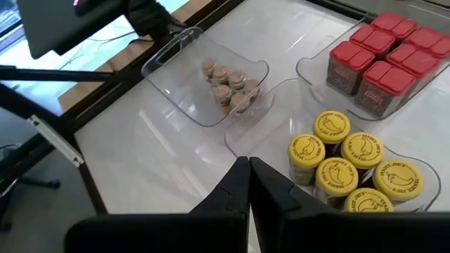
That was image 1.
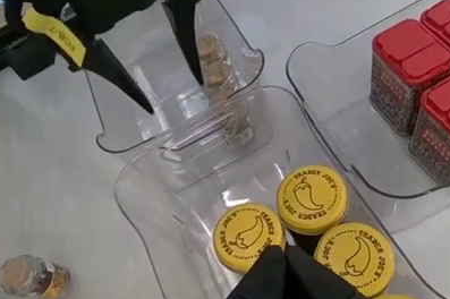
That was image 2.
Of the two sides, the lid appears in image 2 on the right.
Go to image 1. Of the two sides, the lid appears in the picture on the right.
